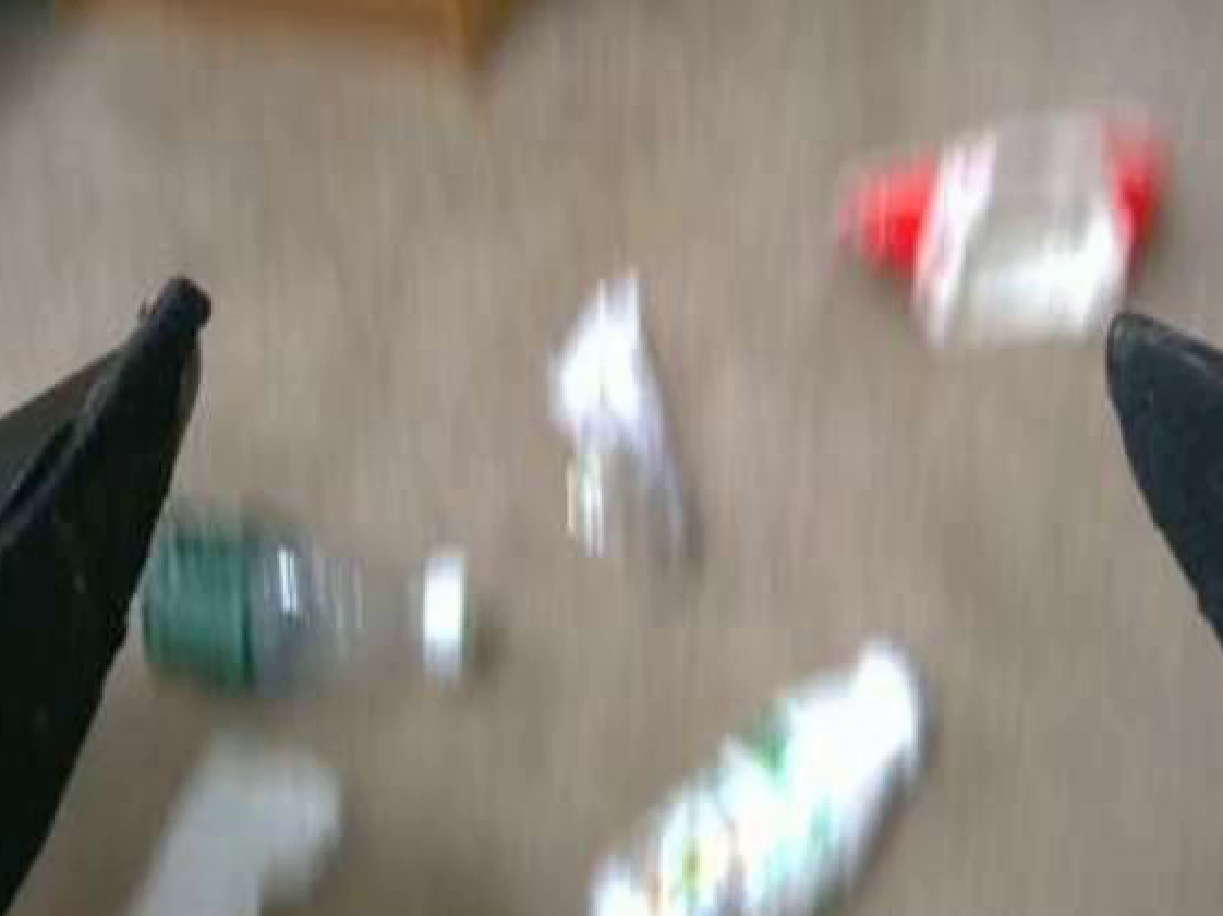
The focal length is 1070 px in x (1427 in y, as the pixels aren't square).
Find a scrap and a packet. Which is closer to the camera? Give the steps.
Scrap: pixel (618, 419), depth ≈ 53.0 cm
Packet: pixel (766, 838), depth ≈ 38.8 cm
Depths: 38.8 < 53.0
Closer: packet
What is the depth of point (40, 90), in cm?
83.2
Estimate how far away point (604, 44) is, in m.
0.74
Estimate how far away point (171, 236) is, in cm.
70.6
